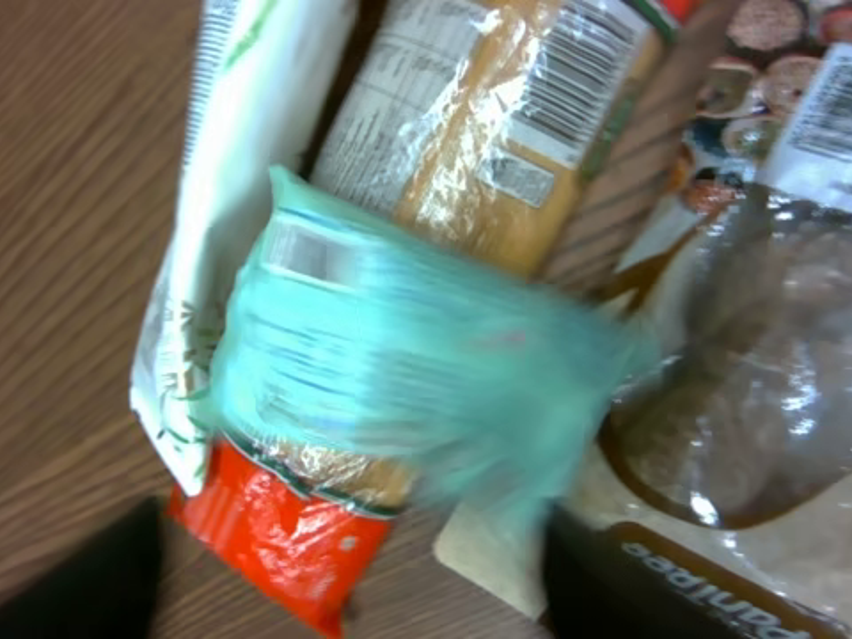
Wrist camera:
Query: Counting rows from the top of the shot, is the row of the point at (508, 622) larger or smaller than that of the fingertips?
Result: larger
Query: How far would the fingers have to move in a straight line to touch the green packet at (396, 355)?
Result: 7.5 cm
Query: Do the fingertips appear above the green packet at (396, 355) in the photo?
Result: no
